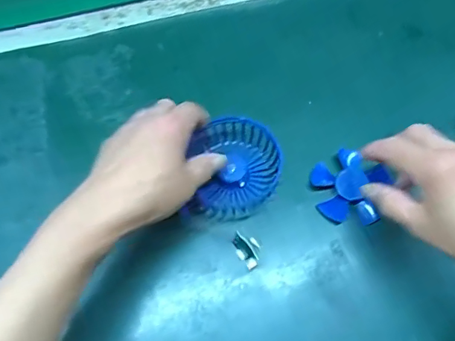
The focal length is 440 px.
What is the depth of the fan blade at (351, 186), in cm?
40.3
